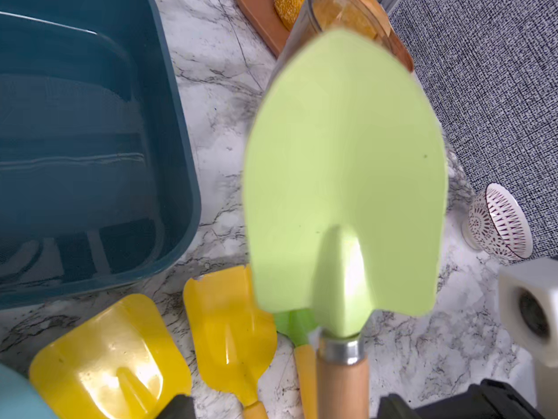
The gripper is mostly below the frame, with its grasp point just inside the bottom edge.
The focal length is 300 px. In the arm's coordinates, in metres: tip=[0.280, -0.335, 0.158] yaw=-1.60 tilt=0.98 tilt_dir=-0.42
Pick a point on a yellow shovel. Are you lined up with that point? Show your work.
Yellow shovel: pixel (108, 375)
Spot straight below the gripper: (179, 391)
Error right in the image ~ -0.047 m
Error up in the image ~ 0.010 m
Image right, in the arm's axes = (cos(yaw), sin(yaw)) = (cos(-1.60), sin(-1.60)) = (-0.029, -1.000)
Image up, in the arm's axes = (-sin(yaw), cos(yaw)) = (1.000, -0.029)
Move = error right * image right + error up * image up = -0.047 * (-0.029, -1.000) + 0.010 * (1.000, -0.029) = (0.011, 0.047) m
Target = tip + move = (0.280, -0.335) + (0.011, 0.047) = (0.291, -0.288) m
Length of the move = sqrt(0.011**2 + 0.047**2) = 0.048 m
Lined up (within 0.02 m)? 0.048 >= 0.02, so no
